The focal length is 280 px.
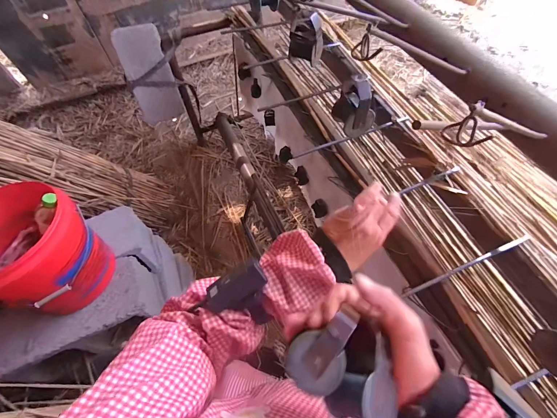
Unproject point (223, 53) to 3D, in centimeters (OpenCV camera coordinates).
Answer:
(-47.2, -132.5, 242.3)

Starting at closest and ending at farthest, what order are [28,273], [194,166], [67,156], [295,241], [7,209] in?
[295,241] → [28,273] → [7,209] → [67,156] → [194,166]

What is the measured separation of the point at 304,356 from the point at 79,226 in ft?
2.263

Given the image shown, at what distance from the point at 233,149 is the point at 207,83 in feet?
3.459

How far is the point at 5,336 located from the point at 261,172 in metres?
1.303

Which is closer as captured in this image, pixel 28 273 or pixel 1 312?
pixel 28 273

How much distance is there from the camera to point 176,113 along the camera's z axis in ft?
5.079

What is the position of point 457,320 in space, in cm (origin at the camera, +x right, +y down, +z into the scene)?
(36.4, 22.6, 57.6)

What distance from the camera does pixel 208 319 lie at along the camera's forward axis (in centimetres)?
32.4

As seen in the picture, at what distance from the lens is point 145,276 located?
37.95 inches

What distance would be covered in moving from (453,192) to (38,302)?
96.4cm

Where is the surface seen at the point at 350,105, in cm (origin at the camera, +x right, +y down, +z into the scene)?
(9.9, -14.4, 39.3)

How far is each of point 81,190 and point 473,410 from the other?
4.180 ft

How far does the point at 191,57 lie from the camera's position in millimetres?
2356

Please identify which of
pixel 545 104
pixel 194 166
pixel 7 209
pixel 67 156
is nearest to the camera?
pixel 545 104

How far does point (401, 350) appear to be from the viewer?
0.235 metres

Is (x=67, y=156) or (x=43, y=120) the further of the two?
(x=43, y=120)

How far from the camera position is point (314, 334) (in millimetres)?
242

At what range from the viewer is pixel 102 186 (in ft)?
3.833

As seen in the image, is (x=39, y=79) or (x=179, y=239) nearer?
(x=179, y=239)

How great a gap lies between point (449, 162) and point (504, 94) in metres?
0.156

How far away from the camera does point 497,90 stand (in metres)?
0.471

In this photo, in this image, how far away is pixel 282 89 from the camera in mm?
1044
